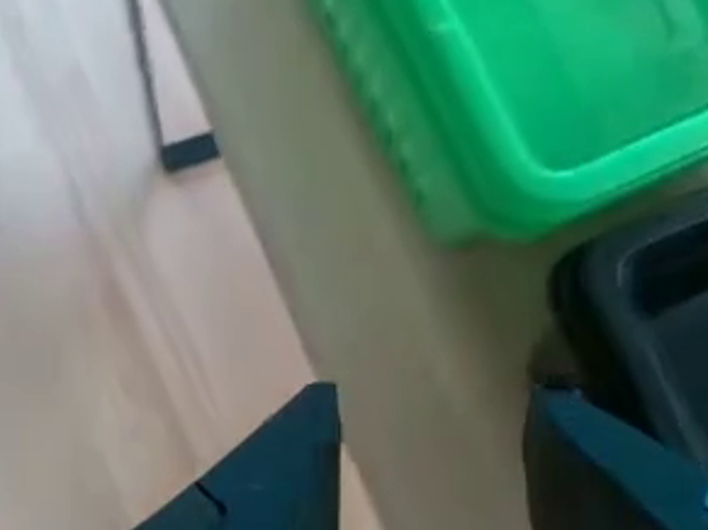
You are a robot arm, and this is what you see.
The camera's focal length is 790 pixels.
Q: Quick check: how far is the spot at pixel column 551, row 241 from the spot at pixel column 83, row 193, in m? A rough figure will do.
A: 0.20
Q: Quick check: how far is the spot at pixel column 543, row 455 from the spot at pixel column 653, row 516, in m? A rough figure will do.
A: 0.03
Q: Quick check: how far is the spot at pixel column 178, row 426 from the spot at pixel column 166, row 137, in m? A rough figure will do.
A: 0.12
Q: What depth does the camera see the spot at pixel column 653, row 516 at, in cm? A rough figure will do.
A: 7
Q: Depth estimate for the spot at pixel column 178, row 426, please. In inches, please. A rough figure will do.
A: 12
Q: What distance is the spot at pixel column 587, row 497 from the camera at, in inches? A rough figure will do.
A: 3
